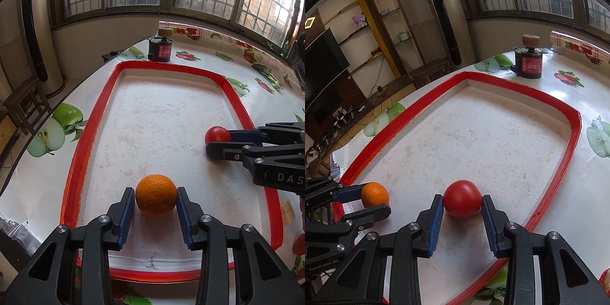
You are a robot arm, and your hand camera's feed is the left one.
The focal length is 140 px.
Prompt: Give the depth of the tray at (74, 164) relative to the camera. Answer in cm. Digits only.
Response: 11.4

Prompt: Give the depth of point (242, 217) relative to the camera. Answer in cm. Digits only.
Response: 12.3

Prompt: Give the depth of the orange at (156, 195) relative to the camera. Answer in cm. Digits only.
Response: 10.1

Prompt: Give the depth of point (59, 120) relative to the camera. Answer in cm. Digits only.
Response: 16.4

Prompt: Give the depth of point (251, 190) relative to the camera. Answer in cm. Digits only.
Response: 14.1

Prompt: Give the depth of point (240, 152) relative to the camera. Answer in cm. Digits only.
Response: 11.2

